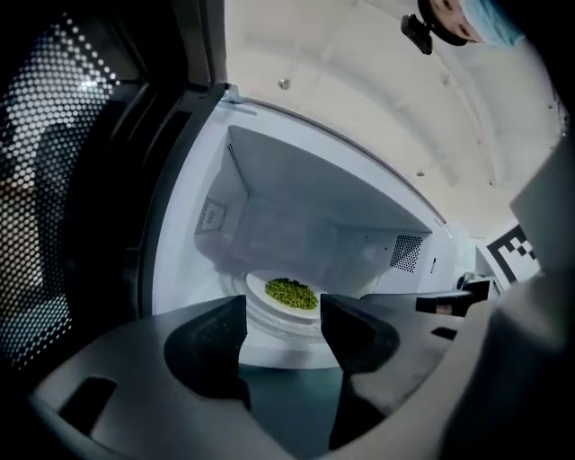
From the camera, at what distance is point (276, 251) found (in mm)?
379

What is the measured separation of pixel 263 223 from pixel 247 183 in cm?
14.0

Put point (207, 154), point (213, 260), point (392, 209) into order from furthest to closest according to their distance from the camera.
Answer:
point (213, 260), point (392, 209), point (207, 154)

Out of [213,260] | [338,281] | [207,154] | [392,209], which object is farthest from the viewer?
[338,281]

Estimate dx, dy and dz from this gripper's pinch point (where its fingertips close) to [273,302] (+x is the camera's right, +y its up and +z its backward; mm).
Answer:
(-25, -42, -55)

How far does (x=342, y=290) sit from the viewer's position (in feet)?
0.947

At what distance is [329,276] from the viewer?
365 mm

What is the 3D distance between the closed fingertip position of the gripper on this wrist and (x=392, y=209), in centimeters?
14.8

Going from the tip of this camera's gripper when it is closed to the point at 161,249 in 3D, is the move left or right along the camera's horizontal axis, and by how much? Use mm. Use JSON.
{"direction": "left", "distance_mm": 99}

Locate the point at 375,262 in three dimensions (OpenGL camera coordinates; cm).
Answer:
(17.1, -6.5, -23.2)

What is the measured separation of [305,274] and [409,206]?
324 millimetres

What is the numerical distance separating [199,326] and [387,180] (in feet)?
0.605

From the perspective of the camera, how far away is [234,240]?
34.0cm

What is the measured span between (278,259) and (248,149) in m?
0.308

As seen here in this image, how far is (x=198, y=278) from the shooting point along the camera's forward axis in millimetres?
155

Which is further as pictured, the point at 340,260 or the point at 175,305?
the point at 340,260

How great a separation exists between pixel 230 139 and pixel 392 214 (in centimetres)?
20.8

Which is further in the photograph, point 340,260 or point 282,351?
point 340,260

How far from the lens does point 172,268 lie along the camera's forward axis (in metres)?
0.085

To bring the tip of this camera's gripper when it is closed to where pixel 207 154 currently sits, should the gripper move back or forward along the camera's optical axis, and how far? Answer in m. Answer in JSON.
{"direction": "back", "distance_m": 0.024}

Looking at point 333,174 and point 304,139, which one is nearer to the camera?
point 304,139

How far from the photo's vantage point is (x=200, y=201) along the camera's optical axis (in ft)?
0.325

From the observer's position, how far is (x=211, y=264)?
0.204 meters

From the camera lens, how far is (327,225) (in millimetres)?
389

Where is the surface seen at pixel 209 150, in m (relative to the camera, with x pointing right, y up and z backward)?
(-0.058, 0.060, -0.086)

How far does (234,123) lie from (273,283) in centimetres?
22.0

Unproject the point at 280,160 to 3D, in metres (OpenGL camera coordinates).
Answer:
(-0.006, 0.070, -0.128)
